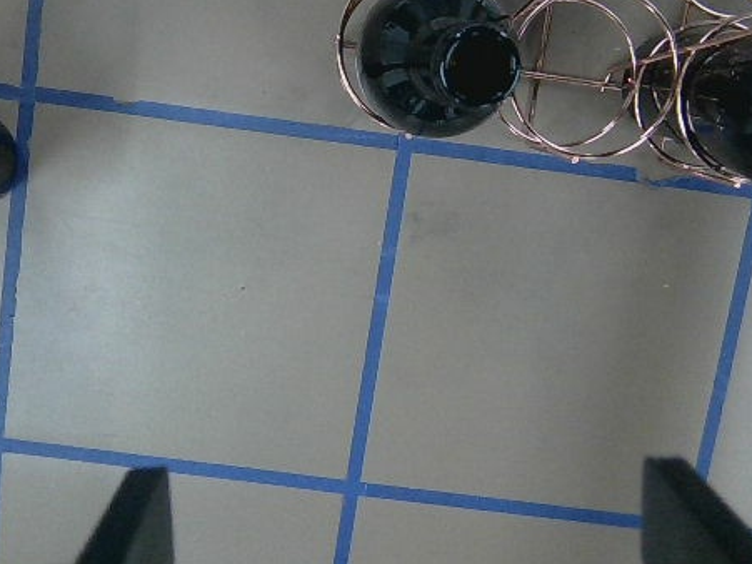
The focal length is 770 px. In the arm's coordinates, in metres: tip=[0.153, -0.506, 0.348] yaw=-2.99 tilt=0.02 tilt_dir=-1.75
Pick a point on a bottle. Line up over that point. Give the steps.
Bottle: pixel (437, 52)
Where the gripper would land: (360, 242)
Error right in the picture ≈ 0.020 m
Error up in the picture ≈ 0.097 m
Picture right, in the arm's axes = (cos(yaw), sin(yaw)) = (cos(-2.99), sin(-2.99)) = (-0.989, -0.151)
Picture up, in the arm's axes = (-sin(yaw), cos(yaw)) = (0.151, -0.989)
Move = error right × picture right + error up × picture up = 0.020 × (-0.989, -0.151) + 0.097 × (0.151, -0.989) = (-0.005, -0.099) m
Target = tip + move = (0.153, -0.506) + (-0.005, -0.099) = (0.148, -0.605) m
Length of the move = √((-0.005)² + (-0.099)²) = 0.099 m
Lined up before the move (within 0.02 m)? 0.099 ≥ 0.02, so no
